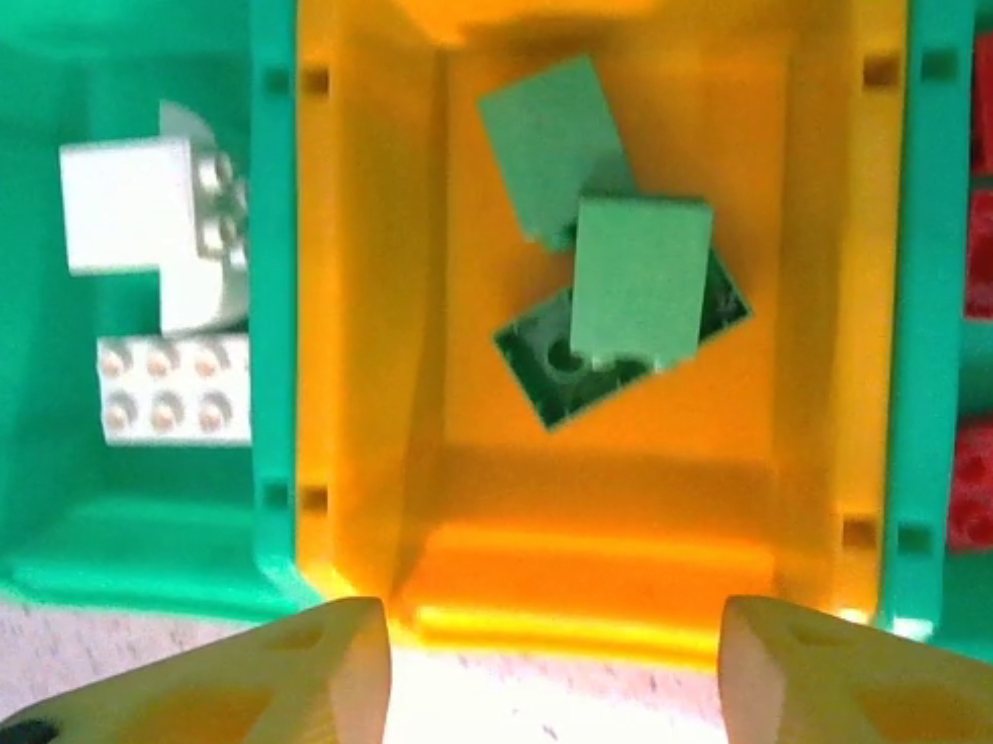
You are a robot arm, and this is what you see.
Is a small cleared corner of the counter enough for the yellow-orange bin seen at (737, 21) if it's enough for the green brick seen at (644, 245)?
no
After the wrist spins the camera 360 degrees about its viewing axis, where does the yellow-orange bin seen at (737, 21) appear, right or left?
right
